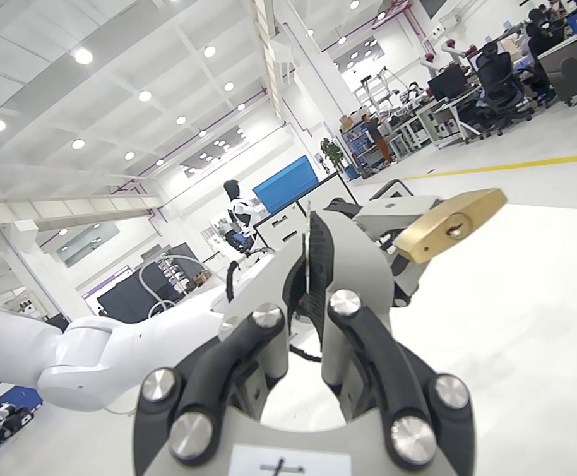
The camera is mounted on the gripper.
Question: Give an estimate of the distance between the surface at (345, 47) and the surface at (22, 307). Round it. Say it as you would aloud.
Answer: eight hundred nine centimetres

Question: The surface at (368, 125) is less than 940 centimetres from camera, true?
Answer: yes

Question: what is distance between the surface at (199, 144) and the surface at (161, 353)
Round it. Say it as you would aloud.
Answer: six hundred seventy-five centimetres

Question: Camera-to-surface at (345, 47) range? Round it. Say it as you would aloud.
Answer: six hundred twenty centimetres

